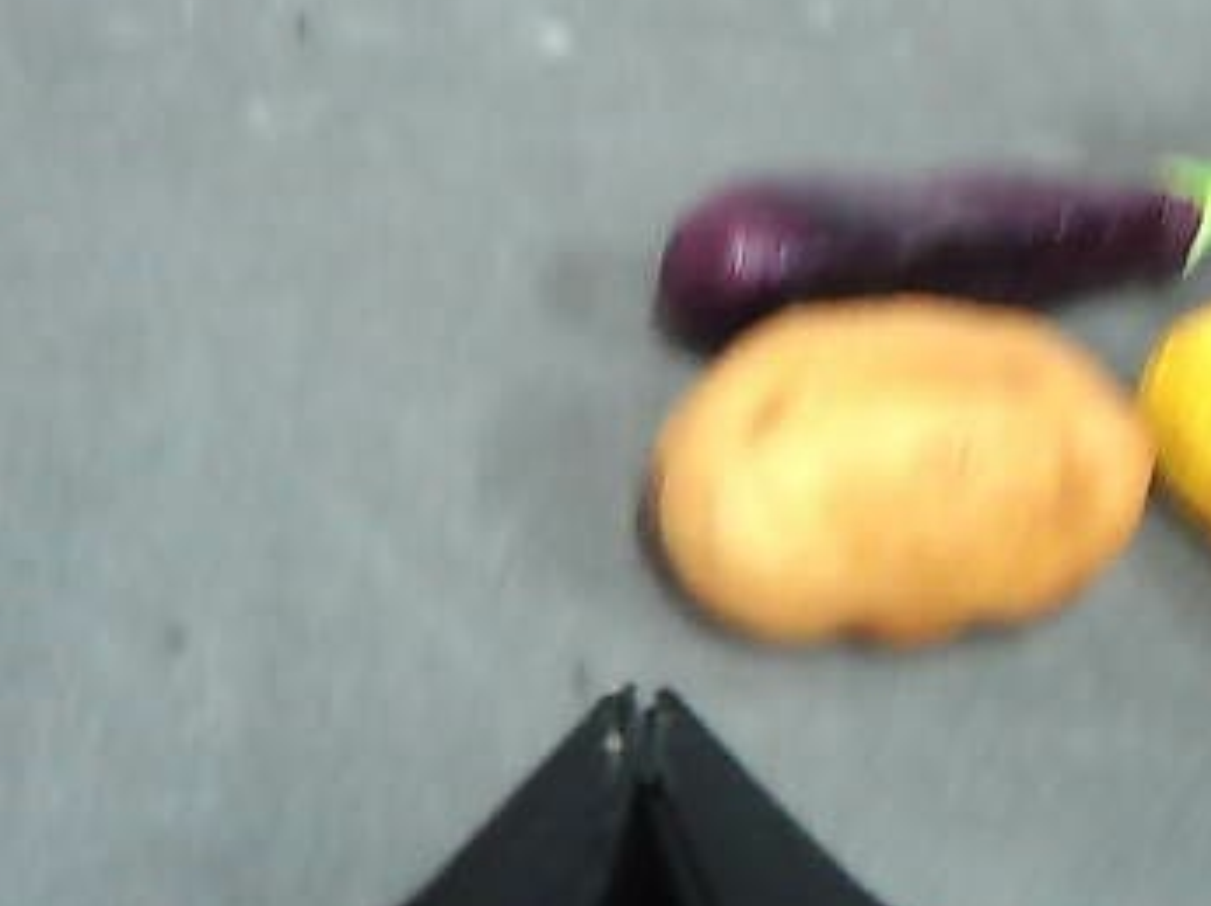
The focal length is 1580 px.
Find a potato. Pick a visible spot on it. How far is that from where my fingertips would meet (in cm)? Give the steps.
Where the fingertips would meet: pixel (637, 743), depth ≈ 13.3 cm
Potato: pixel (901, 466), depth ≈ 27.3 cm
Ahead = object depth - fingertip depth = 27.3 - 13.3 = 14.0 cm
Right of the fingertips ≈ 4.5 cm
Down from the fingertips ≈ -1.9 cm
Straight-line distance = √(ahead² + right² + down²) = √(14.0² + 4.5² + (-1.9)²) = 14.8 cm
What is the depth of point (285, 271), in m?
0.371
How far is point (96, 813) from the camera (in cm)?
24.9
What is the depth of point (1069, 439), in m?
0.281
